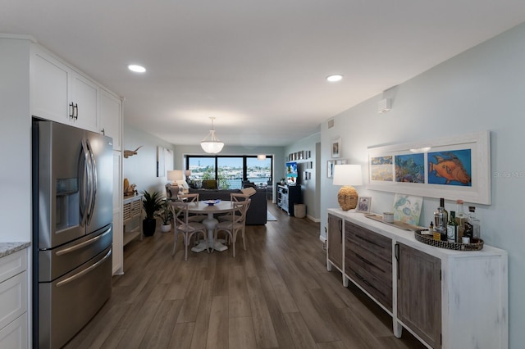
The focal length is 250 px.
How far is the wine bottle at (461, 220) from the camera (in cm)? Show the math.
Edge pixels: (460, 199), (460, 240)
True span ~ 31.4 cm
Span in the image = 240 - 199 = 41 px
Distance = focal length * true span / span in the image = 250 * 31.4 / 41 = 191.5 cm
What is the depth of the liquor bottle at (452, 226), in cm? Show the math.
Edge pixels: (452, 210), (451, 242)
True span ~ 23.6 cm
Span in the image = sqrt((452 - 451)**2 + (242 - 210)**2) = 32 px
Distance = focal length * true span / span in the image = 250 * 23.6 / 32 = 184.4 cm
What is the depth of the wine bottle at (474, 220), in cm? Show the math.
Edge pixels: (468, 206), (480, 239)
True span ~ 26.6 cm
Span in the image = sqrt((480 - 468)**2 + (239 - 206)**2) = 35 px
Distance = focal length * true span / span in the image = 250 * 26.6 / 35 = 190.0 cm
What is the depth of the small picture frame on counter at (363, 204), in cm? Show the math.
Edge pixels: (363, 196), (363, 213)
True span ~ 22.1 cm
Span in the image = 213 - 196 = 17 px
Distance = focal length * true span / span in the image = 250 * 22.1 / 17 = 325.0 cm
